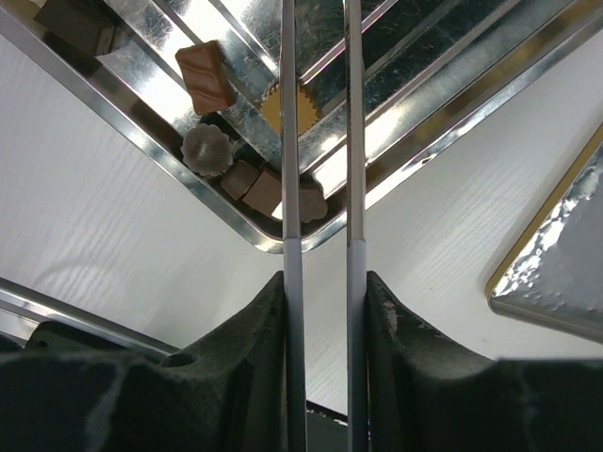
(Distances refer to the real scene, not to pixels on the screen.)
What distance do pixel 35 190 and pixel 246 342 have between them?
24.1 cm

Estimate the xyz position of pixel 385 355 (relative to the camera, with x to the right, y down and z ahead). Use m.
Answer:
(0.016, 0.025, 0.076)

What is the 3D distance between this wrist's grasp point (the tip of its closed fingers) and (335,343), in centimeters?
20.7

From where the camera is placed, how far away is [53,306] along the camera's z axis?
1.017 ft

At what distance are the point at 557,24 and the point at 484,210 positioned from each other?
0.398 feet

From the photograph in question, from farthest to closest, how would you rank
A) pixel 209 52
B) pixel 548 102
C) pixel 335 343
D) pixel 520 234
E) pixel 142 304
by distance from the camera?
1. pixel 335 343
2. pixel 142 304
3. pixel 520 234
4. pixel 548 102
5. pixel 209 52

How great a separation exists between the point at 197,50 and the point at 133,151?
7.8cm

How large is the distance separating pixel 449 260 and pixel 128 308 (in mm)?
244

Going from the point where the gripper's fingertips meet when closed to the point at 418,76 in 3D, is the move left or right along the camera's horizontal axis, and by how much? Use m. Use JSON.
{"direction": "right", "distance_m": 0.059}

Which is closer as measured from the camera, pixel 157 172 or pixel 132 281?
pixel 157 172

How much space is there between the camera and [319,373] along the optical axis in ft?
1.171

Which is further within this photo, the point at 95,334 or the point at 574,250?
the point at 95,334

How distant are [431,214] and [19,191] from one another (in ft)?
0.874

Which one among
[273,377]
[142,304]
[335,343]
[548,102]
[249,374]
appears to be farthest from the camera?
[335,343]

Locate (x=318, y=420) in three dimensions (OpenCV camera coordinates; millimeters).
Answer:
(17, 185, 386)

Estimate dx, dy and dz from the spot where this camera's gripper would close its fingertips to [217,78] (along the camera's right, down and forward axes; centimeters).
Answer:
(-5.3, -9.6, 6.7)

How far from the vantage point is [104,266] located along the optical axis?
0.294 m

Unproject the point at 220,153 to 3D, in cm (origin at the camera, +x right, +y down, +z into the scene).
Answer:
(-4.5, -4.1, 23.2)

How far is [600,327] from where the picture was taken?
338mm

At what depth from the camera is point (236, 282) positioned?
0.305 meters

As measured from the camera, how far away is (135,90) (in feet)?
0.765

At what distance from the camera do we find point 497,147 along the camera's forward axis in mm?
257

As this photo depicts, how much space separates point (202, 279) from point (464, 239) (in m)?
0.194

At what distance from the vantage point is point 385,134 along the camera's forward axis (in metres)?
0.250

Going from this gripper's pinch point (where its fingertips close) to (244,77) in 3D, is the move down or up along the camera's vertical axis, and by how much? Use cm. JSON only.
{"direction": "up", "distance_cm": 10.2}

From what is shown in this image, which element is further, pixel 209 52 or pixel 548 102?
pixel 548 102

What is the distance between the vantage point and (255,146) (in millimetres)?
251
